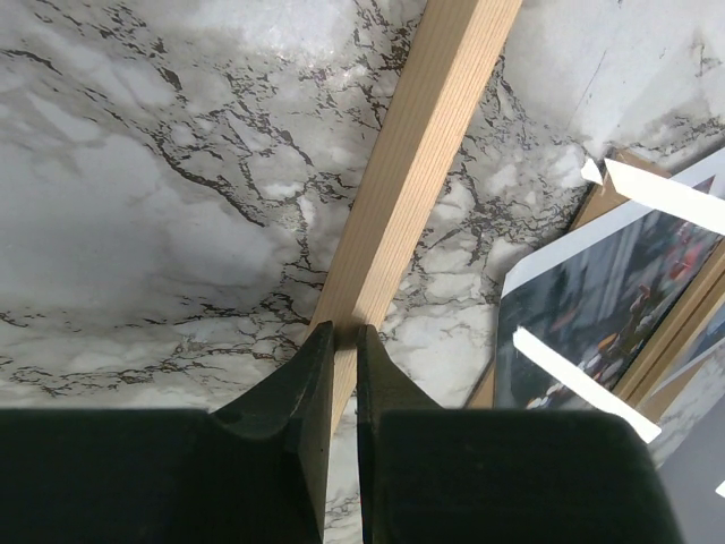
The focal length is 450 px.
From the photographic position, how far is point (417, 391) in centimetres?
8.9

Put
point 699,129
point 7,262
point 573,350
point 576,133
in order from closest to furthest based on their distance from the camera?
point 7,262, point 576,133, point 699,129, point 573,350

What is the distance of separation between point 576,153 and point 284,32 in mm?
138

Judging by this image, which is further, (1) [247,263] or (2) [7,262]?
(1) [247,263]

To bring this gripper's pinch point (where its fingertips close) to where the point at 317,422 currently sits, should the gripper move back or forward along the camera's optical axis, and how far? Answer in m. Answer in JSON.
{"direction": "back", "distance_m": 0.047}

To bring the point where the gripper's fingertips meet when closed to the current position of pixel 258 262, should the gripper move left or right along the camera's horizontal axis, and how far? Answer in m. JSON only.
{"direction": "left", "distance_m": 0.027}

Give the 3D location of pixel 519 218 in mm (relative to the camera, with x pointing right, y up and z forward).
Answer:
(67, 26, 195)

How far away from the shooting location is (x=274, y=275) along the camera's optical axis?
14.5 centimetres

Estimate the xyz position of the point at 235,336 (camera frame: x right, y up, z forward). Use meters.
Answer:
(-0.044, -0.020, 0.150)

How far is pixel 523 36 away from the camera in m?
0.15

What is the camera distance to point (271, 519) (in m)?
0.06

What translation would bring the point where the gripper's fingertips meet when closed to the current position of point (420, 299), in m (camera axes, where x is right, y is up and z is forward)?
(0.030, 0.009, 0.040)

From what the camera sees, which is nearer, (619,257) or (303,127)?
(303,127)

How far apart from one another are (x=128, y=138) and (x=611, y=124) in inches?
7.46

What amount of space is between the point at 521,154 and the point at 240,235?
0.11m

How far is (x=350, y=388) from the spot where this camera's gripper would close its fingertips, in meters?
0.03

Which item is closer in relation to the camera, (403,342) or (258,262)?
(258,262)

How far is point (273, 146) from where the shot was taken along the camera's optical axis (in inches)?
4.82

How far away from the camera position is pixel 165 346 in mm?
138

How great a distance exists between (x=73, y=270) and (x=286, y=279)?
60mm

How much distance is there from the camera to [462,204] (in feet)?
0.57

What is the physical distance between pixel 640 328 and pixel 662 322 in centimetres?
3.5

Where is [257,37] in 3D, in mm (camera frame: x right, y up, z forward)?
(-26, 58, 106)

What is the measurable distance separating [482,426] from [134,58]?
0.344 ft

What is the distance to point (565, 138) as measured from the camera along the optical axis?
0.599 feet

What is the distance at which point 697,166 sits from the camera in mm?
244

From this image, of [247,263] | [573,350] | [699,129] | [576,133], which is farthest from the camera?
[573,350]
